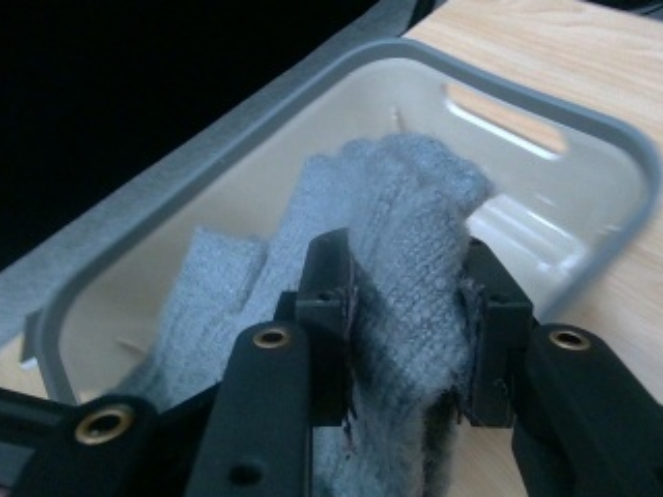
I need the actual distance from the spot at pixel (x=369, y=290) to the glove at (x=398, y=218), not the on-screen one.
Looks like 1.6cm.

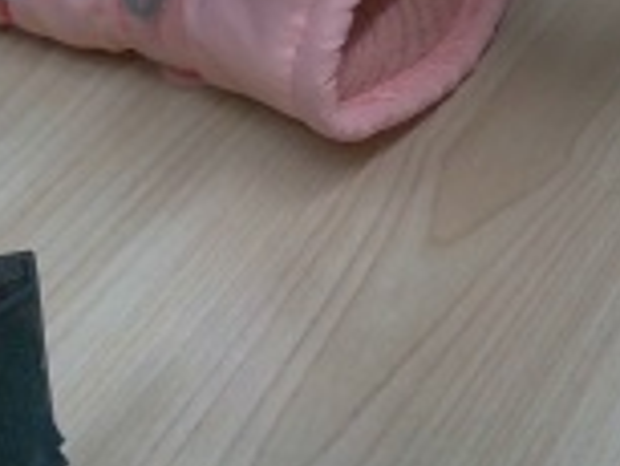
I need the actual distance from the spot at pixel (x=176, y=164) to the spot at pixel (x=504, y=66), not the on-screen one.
Looks like 7.5cm.

